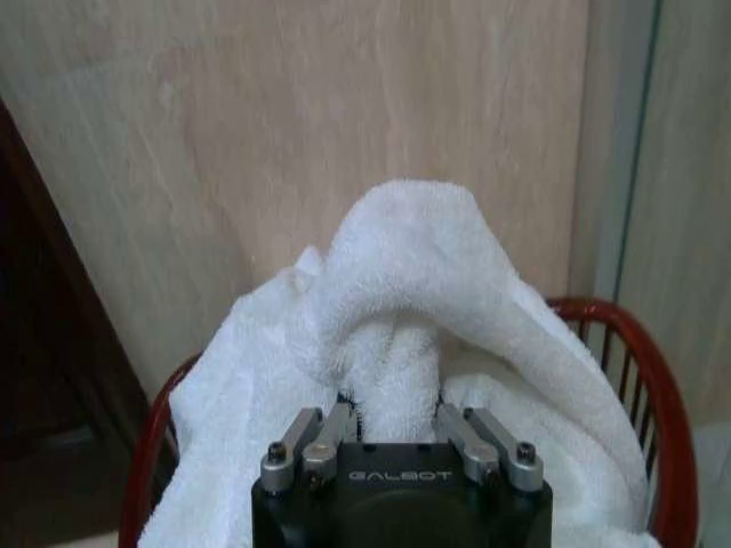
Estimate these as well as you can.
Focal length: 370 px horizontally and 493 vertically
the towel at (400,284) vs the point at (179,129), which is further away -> point at (179,129)
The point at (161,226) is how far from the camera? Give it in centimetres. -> 35.1
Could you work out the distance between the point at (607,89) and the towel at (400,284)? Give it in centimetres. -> 25.5
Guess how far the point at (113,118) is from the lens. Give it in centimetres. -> 31.2
